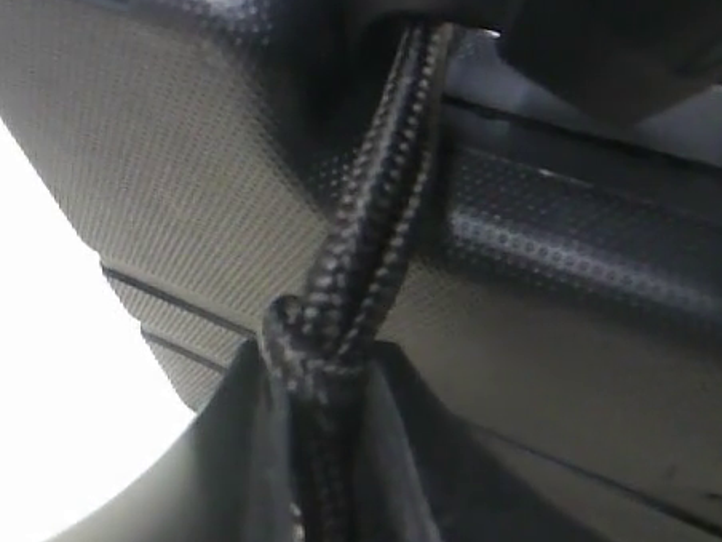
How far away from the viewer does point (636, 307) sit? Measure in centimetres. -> 11.9 centimetres
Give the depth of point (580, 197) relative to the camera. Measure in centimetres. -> 12.1 centimetres
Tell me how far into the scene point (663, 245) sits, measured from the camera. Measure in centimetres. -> 11.8 centimetres
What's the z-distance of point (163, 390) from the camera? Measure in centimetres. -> 36.1 centimetres
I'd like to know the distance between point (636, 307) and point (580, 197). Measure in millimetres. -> 18 millimetres
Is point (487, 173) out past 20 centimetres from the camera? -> no
